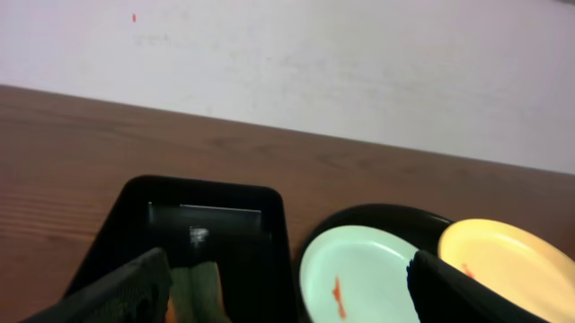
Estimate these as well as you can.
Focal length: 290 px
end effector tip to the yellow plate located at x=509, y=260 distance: 44.9 centimeters.
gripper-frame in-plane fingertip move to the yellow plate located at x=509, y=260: Right by 30.8 centimeters, down by 23.0 centimeters.
